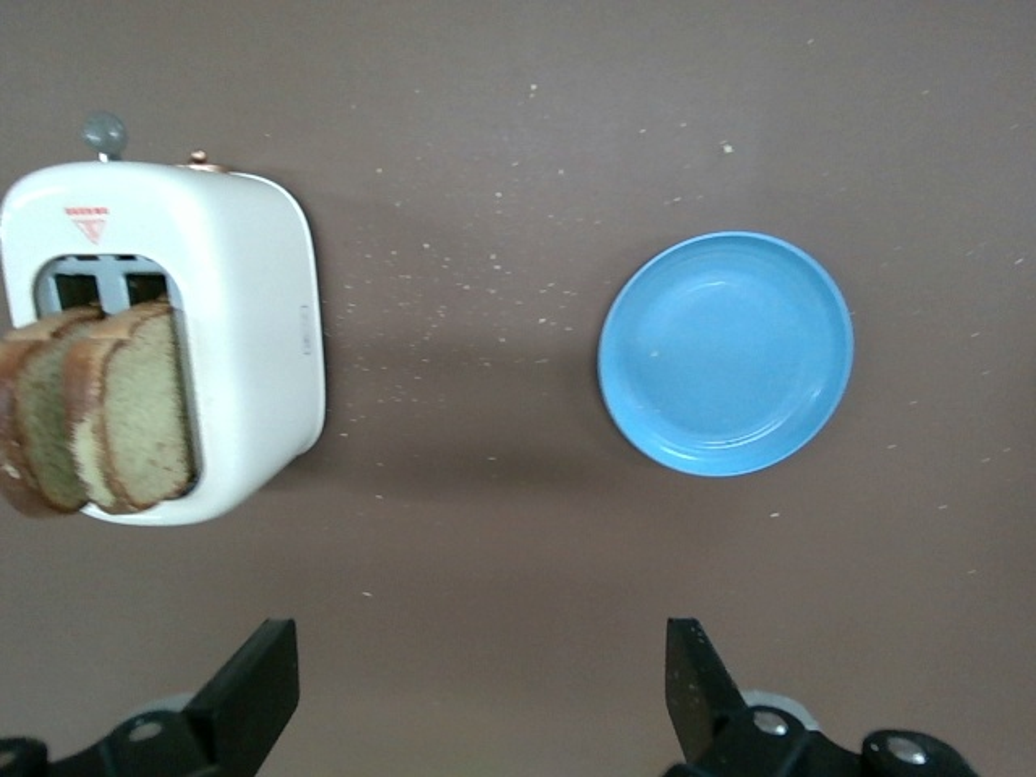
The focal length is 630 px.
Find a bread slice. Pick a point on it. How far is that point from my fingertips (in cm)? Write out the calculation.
Where the fingertips would meet: at (484, 632), depth: about 16.4 cm
Bread slice: at (123, 381), depth: about 32.0 cm
Ahead = object depth - fingertip depth = 32.0 - 16.4 = 15.6 cm
Right of the fingertips: about -19.5 cm
Down from the fingertips: about -6.9 cm
Total distance = sqrt(ahead^2 + right^2 + down^2) = sqrt(15.6^2 + (-19.5)^2 + (-6.9)^2) = 25.9 cm
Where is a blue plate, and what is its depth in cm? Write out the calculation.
Pixel: (724, 360)
Opposite edges: (599, 353), (852, 353)
Apparent size = 852 - 599 = 253 px
Physical size: about 19.7 cm
Depth = focal length * physical size / apparent size = 630 * 19.7 / 253 = 49.1 cm
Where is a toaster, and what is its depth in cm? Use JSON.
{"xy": [114, 233], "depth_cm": 34.7}
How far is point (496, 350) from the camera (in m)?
0.524
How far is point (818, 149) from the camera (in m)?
0.477
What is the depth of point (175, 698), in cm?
62.5
